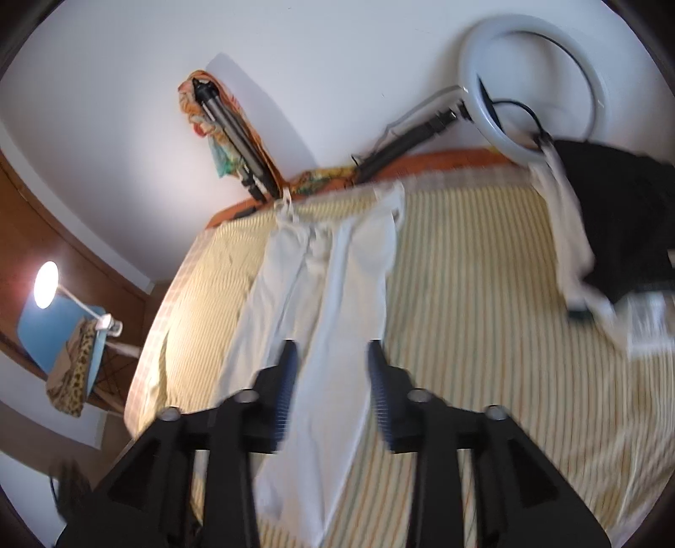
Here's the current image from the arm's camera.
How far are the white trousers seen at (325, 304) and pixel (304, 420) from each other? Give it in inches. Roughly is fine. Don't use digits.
Five inches

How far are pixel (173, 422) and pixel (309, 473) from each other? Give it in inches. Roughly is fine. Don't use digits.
Seven inches

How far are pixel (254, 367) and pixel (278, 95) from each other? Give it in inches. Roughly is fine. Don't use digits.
Seventeen inches

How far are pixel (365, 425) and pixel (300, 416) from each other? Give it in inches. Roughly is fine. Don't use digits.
Three inches

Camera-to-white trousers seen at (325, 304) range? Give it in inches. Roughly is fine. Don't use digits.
Twelve inches

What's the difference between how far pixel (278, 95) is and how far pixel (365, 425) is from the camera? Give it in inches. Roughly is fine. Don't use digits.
Seven inches

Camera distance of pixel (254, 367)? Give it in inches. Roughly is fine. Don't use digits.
Eleven inches

